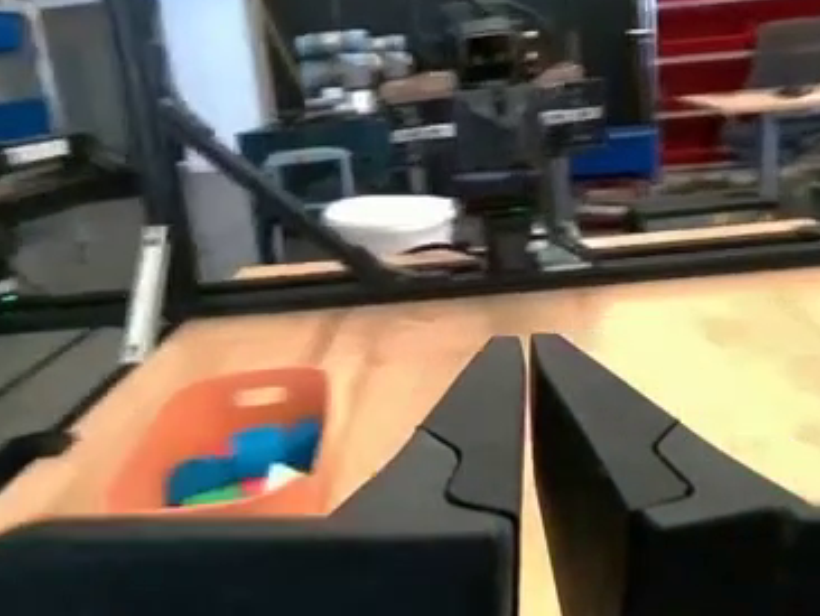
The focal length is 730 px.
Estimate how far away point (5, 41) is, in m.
3.54
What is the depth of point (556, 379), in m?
0.09
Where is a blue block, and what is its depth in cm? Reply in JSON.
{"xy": [202, 473], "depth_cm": 42.2}
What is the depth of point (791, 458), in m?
0.43
